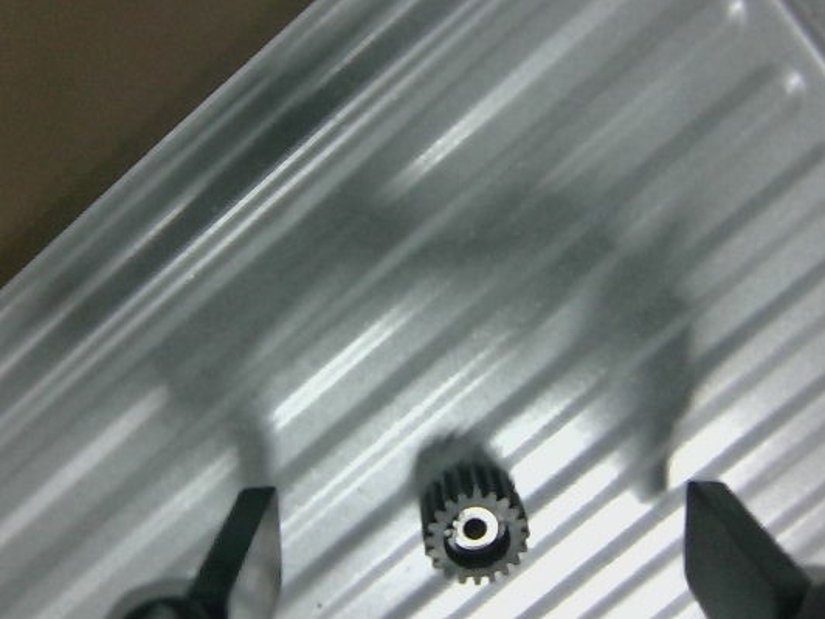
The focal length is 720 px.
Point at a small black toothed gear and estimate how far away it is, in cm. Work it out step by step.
Pixel: (475, 525)
Edge pixels: (425, 545), (519, 502)
Apparent size = √((519 - 425)² + (545 - 502)²) = 103 px
True size ≈ 2.1 cm
Distance from the camera = focal length · true size / apparent size = 720 · 2.1 / 103 = 14.7 cm
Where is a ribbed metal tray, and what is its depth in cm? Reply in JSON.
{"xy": [557, 196], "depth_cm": 14.3}
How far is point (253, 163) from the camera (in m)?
0.139
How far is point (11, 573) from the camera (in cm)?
15.1
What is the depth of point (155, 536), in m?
0.151
